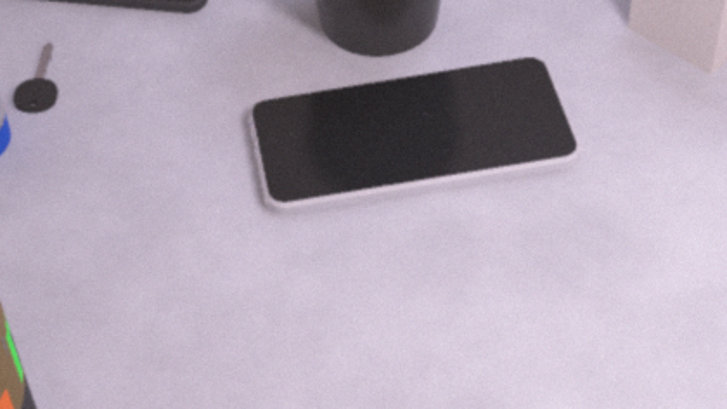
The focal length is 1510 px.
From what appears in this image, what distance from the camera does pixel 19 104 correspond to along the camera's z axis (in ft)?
2.54

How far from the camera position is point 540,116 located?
2.452ft

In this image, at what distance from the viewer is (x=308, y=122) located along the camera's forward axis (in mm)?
750

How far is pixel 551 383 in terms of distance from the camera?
0.65 meters

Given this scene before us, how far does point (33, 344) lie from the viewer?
2.215 feet

